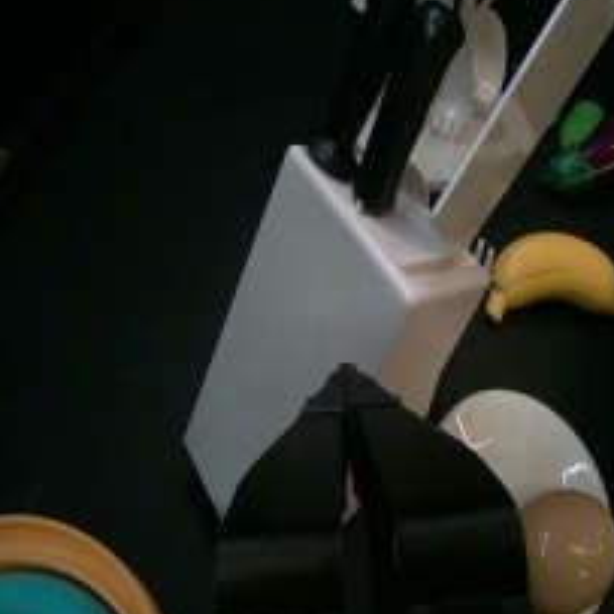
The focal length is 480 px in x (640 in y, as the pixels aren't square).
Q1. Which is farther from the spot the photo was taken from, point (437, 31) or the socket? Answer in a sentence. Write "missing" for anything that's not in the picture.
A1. missing

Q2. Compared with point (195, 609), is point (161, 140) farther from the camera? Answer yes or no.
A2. yes

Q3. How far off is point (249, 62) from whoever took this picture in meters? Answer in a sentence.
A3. It's roughly 0.411 m from the lens.

